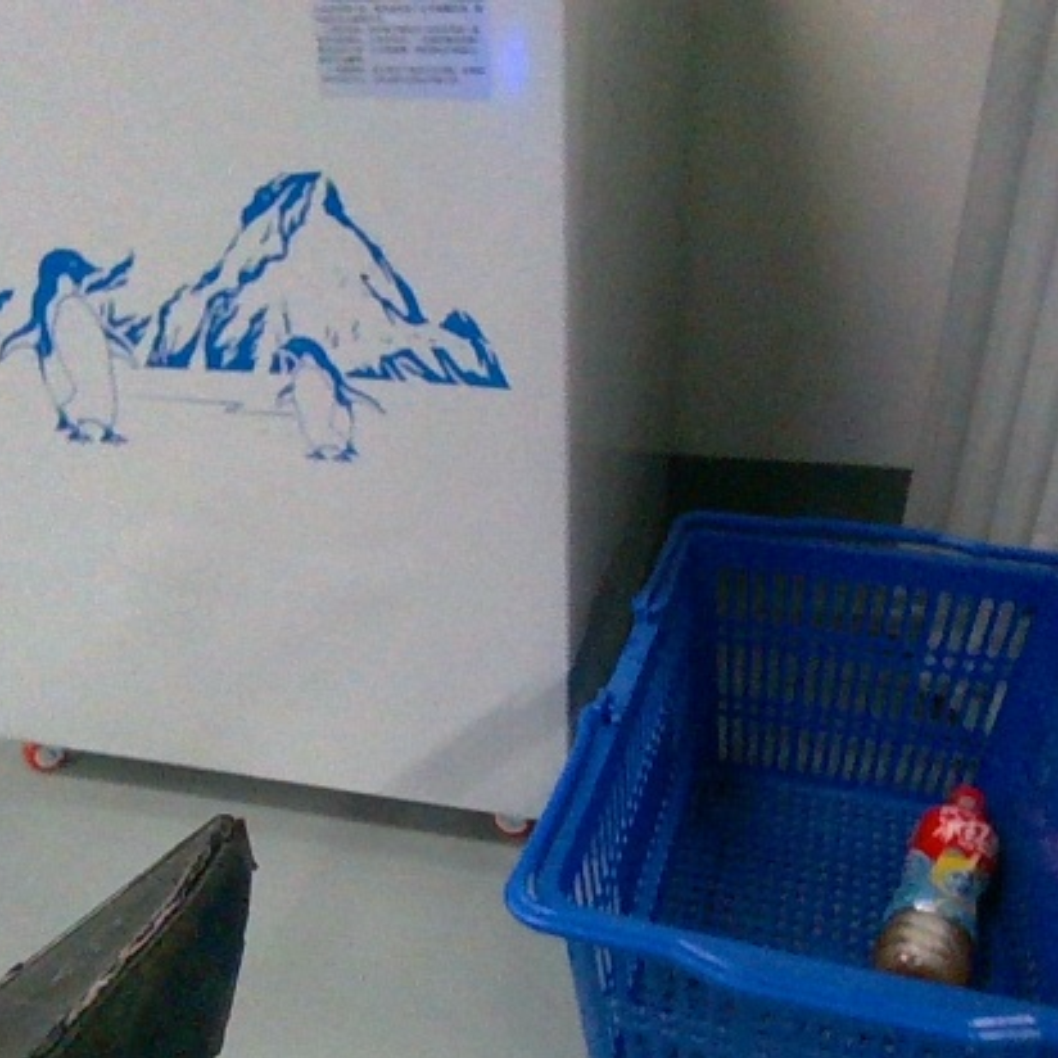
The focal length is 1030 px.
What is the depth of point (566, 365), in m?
0.596
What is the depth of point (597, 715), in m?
0.626
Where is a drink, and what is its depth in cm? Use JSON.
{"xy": [938, 889], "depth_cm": 71.3}
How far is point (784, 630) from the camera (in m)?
0.836
